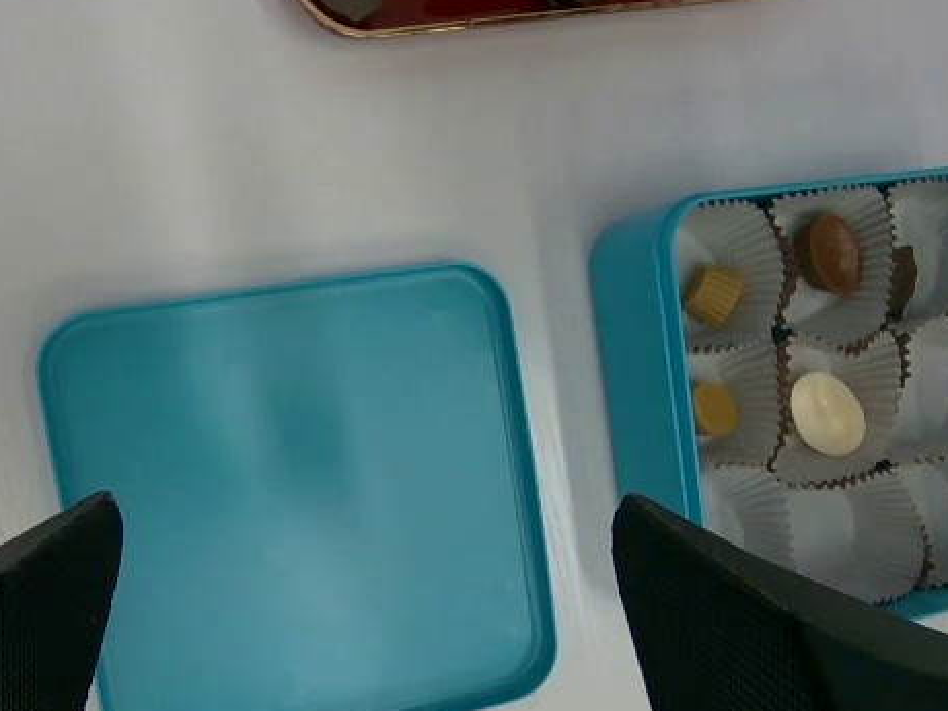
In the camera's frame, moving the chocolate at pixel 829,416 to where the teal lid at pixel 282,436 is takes 23.9cm to the left, 0.8cm down and 3.5cm back.
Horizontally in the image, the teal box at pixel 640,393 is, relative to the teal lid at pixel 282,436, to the right.
